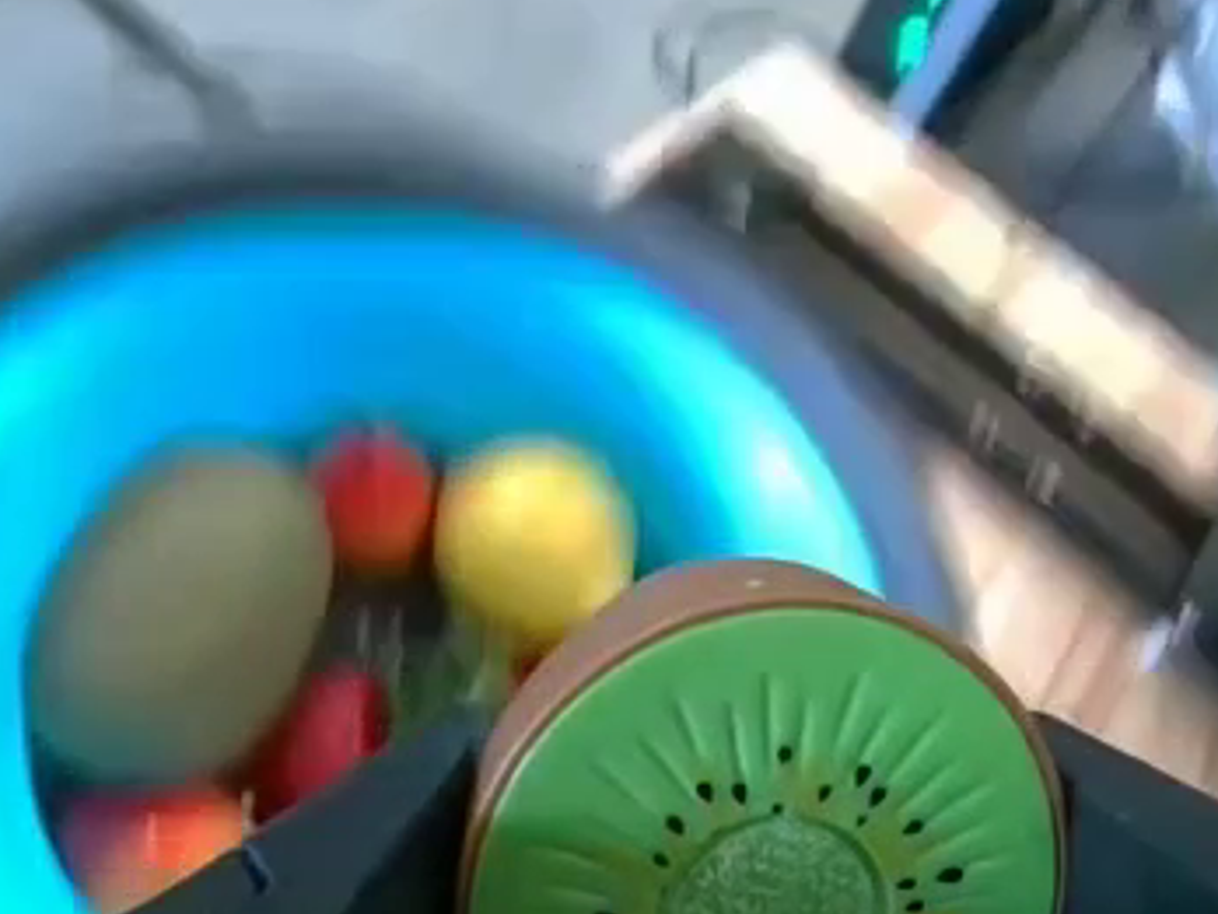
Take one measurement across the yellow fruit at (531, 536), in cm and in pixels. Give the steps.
Actual size ≈ 4.4 cm
Endpoints: (446, 600), (609, 478)
Size in the image = sqrt((609 - 446)^2 + (600 - 478)^2) = 204 px
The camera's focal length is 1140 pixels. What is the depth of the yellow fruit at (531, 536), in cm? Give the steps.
Distance = focal length * actual size / size in the image = 1140 * 4.4 / 204 = 24.6 cm
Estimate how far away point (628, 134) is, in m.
1.93
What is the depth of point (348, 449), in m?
0.25
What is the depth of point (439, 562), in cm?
25.1
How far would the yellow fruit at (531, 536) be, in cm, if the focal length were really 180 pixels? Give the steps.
Distance = focal length * actual size / size in the image = 180 * 4.4 / 204 = 3.9 cm
